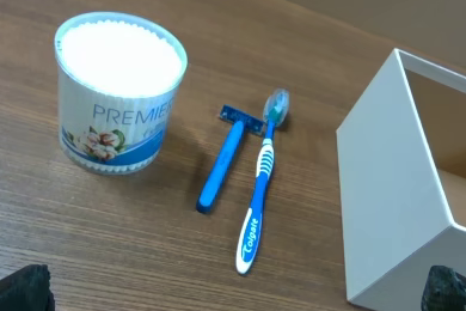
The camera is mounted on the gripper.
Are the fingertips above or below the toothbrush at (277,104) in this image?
below
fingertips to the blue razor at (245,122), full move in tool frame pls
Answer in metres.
right 0.005 metres, down 0.062 metres, forward 0.255 metres
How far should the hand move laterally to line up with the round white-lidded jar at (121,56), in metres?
left 0.073 metres
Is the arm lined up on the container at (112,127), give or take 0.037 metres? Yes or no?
no
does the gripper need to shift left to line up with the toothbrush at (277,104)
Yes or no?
no
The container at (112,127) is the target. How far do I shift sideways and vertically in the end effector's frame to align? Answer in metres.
left 0.078 metres, down 0.022 metres
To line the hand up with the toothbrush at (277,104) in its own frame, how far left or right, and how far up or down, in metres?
right 0.035 metres, down 0.051 metres
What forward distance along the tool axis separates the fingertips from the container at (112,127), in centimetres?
~15.0 centimetres
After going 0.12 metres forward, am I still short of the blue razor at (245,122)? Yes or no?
yes
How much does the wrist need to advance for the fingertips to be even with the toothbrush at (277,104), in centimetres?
~27.3 centimetres
